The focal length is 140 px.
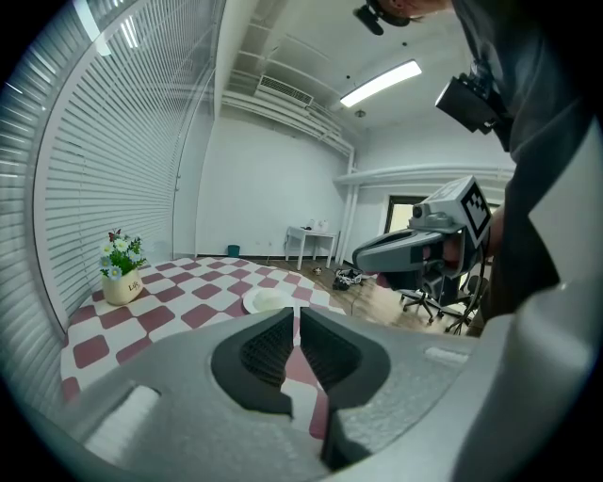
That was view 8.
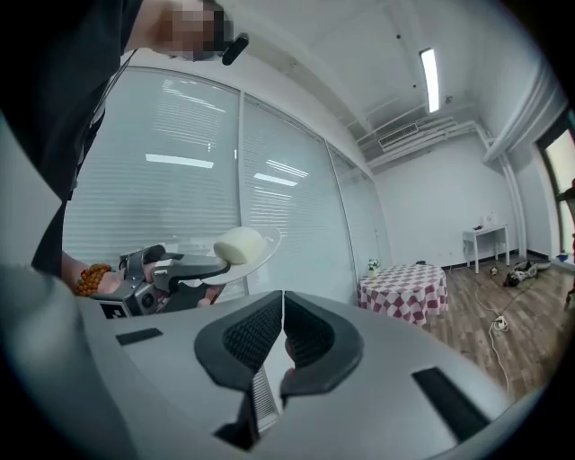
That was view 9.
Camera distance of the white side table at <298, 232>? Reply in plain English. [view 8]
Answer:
Approximately 2.71 metres.
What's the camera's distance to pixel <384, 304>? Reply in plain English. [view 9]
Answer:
Its depth is about 0.82 metres.
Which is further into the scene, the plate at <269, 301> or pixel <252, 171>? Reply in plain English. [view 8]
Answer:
My answer is pixel <252, 171>.
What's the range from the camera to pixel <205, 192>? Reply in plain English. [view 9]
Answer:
Looks like 0.57 metres.
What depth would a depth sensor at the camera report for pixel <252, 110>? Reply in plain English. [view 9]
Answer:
0.87 metres.
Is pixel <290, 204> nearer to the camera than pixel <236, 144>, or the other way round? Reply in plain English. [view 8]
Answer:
It looks like pixel <236, 144> is nearer.
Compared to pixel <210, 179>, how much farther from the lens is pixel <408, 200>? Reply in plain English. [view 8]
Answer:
Roughly 0.46 metres.
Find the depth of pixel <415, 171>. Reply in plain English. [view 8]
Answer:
Roughly 1.84 metres from the viewpoint.
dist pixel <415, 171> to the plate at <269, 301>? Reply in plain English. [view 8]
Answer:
Roughly 2.80 metres in a straight line.
